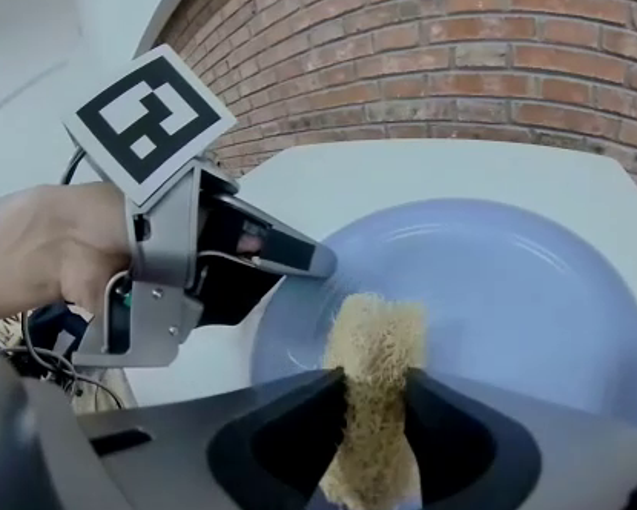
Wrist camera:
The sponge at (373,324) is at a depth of 10 cm.
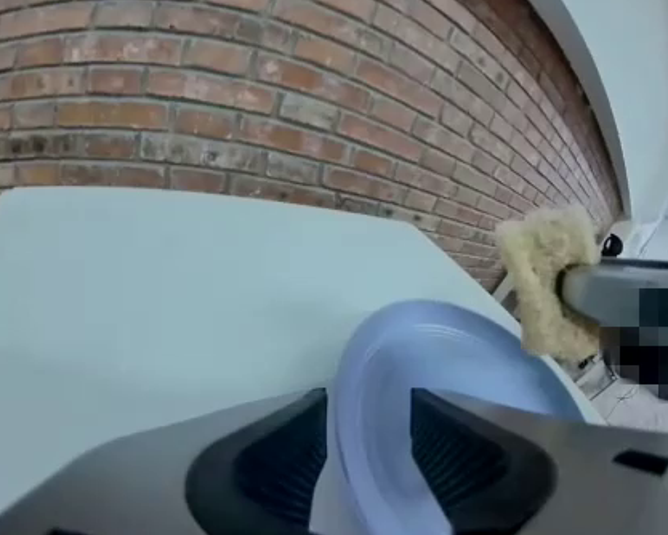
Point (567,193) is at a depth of 90 cm.
